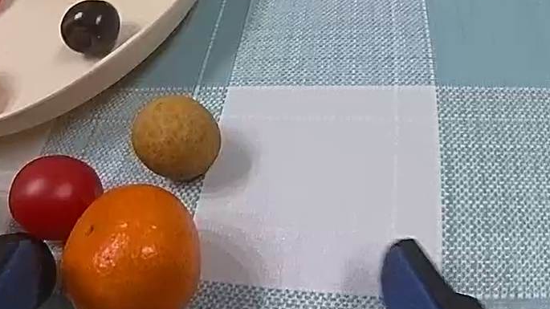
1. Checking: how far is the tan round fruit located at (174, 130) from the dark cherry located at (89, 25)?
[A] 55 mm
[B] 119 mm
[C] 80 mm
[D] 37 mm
[C]
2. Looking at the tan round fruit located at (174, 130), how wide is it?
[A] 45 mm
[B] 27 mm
[B]
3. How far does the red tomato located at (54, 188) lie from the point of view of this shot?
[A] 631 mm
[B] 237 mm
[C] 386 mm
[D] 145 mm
[D]
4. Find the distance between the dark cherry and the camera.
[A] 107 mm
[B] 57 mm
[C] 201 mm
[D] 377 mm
[C]
